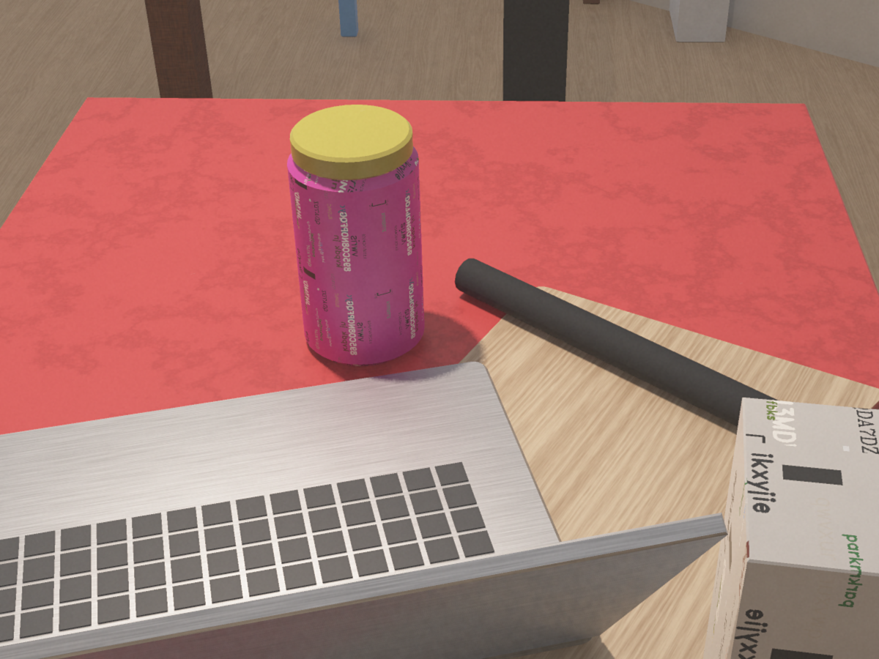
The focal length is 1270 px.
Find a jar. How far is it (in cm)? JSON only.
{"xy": [357, 233], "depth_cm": 76.3}
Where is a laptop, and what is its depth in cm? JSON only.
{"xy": [308, 525], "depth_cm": 69.2}
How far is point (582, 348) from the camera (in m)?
0.824
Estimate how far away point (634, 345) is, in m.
0.799
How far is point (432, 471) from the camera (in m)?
0.725
